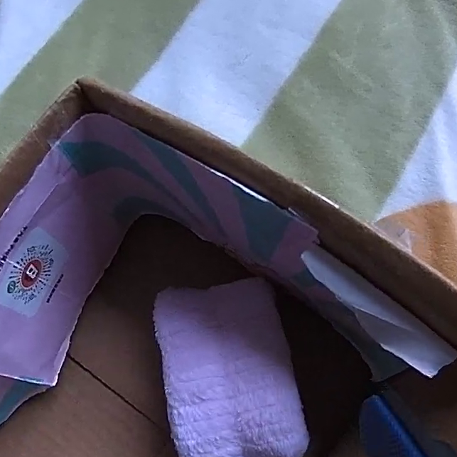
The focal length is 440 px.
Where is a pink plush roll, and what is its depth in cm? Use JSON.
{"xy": [227, 364], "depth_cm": 15.9}
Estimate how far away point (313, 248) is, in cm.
11.5
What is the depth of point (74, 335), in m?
0.204
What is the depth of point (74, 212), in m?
0.158
